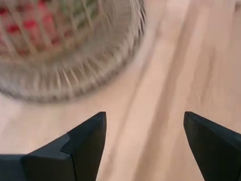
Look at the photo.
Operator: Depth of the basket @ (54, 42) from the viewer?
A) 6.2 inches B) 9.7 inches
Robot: B
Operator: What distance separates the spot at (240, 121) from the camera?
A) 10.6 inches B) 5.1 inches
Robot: A
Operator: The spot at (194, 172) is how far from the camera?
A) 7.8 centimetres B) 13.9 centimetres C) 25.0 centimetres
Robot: C
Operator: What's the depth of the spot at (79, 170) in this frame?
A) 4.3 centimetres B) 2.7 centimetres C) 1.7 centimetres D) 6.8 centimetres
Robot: D
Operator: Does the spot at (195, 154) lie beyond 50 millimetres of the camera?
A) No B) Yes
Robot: B
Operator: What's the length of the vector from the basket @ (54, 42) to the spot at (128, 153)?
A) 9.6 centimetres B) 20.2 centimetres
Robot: B
